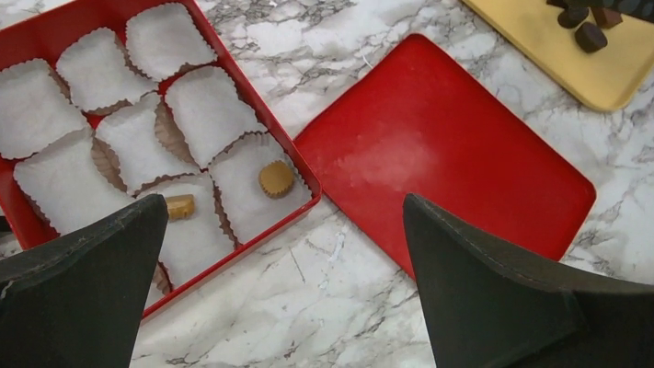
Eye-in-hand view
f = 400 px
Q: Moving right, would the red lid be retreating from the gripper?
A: Yes.
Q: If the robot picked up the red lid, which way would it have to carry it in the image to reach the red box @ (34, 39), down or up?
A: up
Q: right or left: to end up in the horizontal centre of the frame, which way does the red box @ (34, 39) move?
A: right
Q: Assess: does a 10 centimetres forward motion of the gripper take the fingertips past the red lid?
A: No.
